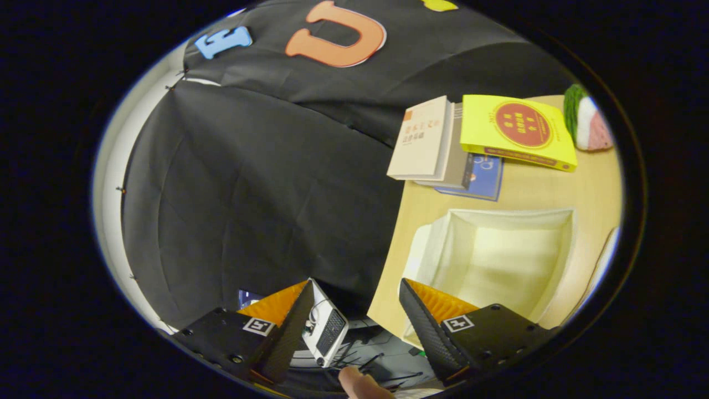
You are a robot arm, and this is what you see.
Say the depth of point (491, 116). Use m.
0.252 m

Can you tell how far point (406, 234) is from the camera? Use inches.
20.9 in

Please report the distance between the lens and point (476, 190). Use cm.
32.3 cm

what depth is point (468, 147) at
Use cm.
30.0 cm

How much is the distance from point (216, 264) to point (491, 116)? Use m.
1.181 m

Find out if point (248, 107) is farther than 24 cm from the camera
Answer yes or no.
Yes

